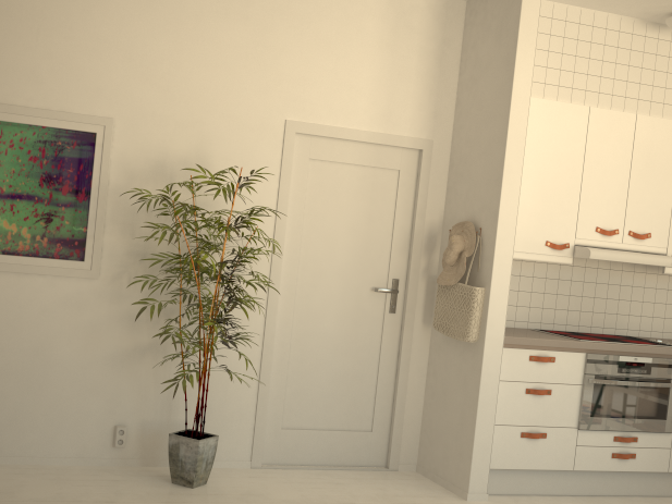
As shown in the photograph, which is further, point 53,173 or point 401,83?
point 401,83

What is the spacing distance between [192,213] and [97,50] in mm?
1022

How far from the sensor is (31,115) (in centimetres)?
499

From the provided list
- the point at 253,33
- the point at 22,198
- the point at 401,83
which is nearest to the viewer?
the point at 22,198

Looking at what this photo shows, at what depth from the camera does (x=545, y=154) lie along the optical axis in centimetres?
585

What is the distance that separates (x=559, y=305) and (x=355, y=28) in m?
2.21

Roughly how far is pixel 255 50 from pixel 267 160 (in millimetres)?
625

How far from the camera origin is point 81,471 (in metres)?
5.08

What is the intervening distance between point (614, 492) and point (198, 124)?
3322 mm

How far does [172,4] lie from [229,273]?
152cm

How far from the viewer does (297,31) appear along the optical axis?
556cm

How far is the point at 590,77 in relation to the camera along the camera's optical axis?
234 inches

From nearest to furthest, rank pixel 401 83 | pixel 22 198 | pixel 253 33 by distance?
1. pixel 22 198
2. pixel 253 33
3. pixel 401 83

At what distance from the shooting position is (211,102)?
5383mm

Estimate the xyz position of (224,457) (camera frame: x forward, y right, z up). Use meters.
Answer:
(5.53, -0.64, -1.19)

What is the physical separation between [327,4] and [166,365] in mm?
2271

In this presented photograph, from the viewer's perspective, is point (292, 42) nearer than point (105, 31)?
No

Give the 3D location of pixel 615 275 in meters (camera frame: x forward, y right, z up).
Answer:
(6.51, 1.83, -0.16)

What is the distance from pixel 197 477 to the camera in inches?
198

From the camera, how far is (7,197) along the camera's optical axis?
497 centimetres

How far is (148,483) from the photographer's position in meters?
5.01

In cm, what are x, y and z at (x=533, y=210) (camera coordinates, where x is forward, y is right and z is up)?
(584, 116, 24)

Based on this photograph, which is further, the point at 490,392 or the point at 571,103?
the point at 571,103
